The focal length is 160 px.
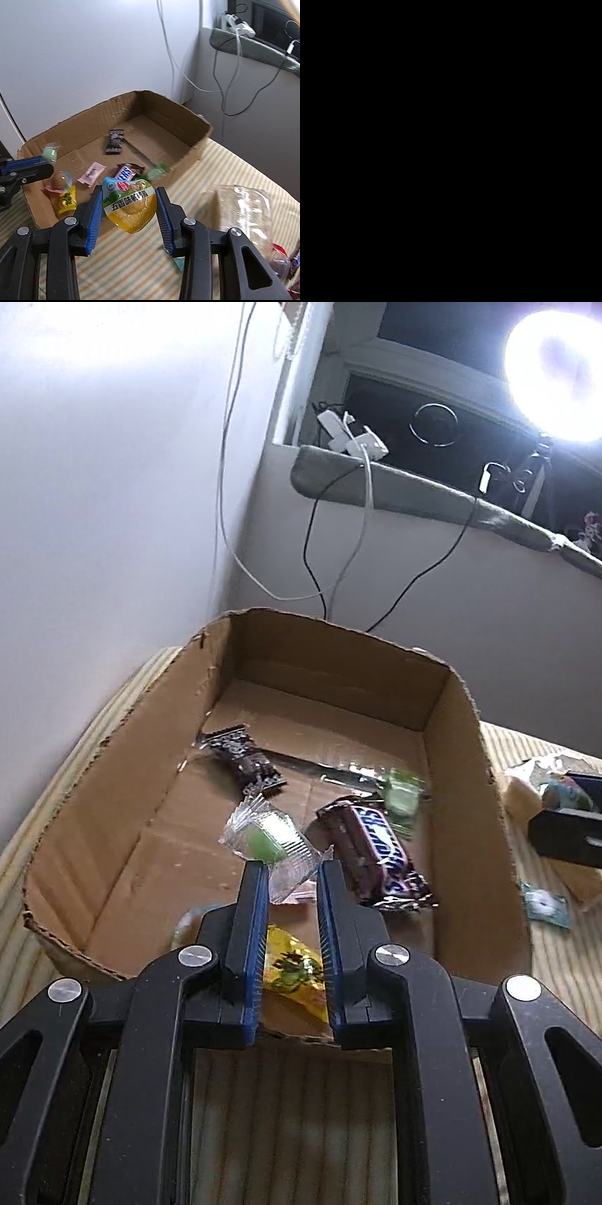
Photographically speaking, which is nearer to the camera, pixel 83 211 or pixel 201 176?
pixel 83 211

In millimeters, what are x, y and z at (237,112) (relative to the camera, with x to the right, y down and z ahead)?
(340, -138, 538)

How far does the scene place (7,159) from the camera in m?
0.13

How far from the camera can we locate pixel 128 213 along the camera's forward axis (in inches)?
4.00

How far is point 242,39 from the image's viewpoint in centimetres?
36.7

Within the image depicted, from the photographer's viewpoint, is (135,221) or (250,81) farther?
(250,81)

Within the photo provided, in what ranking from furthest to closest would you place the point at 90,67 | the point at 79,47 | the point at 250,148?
the point at 250,148 > the point at 90,67 > the point at 79,47

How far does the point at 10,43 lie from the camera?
0.432ft

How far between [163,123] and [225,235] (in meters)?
0.26

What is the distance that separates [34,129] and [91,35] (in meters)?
0.21

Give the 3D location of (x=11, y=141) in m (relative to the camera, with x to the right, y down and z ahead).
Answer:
(-0.252, -0.016, 0.216)

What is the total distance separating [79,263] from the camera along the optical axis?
0.471 ft

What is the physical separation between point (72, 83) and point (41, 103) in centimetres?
7.4

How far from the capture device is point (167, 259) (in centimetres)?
15.8

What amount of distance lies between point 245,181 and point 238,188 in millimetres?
62

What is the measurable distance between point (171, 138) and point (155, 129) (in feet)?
0.12

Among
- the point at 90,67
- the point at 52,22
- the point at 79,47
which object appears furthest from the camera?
the point at 90,67

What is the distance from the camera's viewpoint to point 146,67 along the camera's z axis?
390 millimetres

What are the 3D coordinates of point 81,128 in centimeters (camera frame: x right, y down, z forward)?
(-11.8, -3.8, 25.7)

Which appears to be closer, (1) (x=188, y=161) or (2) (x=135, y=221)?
(2) (x=135, y=221)

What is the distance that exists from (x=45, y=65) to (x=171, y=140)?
26.5 centimetres

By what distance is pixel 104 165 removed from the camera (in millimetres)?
247

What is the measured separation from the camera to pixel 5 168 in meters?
0.12
